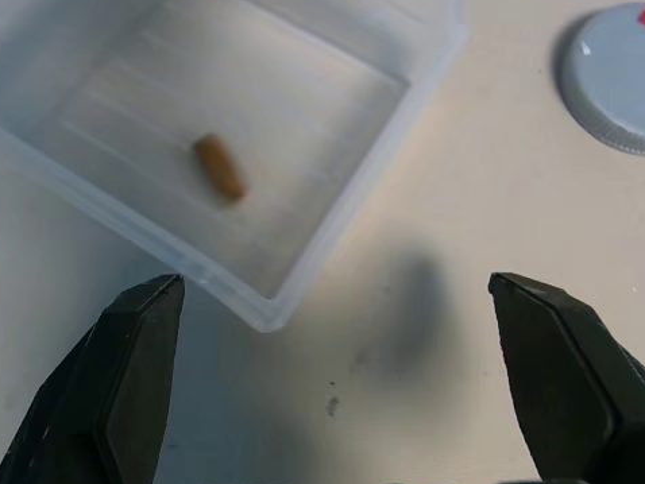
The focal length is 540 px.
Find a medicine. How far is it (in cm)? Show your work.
Pixel: (220, 169)
Opposite edges: (203, 137), (235, 201)
Span in pixels = sqrt((235 - 203)^2 + (201 - 137)^2) = 72 px
Actual span: about 2.3 cm
Distance = focal length * actual span / span in pixels = 540 * 2.3 / 72 = 17.2 cm
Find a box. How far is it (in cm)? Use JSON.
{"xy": [319, 140], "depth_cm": 17.0}
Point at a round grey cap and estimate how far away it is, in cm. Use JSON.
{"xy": [644, 78], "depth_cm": 17.1}
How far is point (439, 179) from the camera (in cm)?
16.8
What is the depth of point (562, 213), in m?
0.164
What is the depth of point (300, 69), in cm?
17.9
